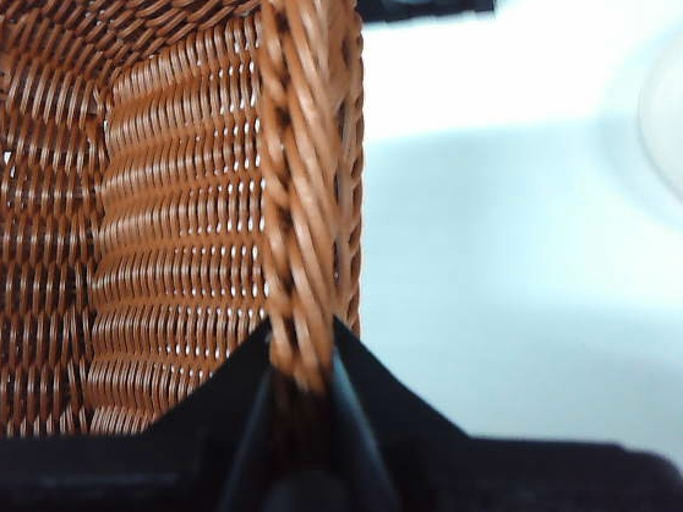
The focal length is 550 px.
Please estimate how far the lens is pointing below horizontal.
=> around 56°
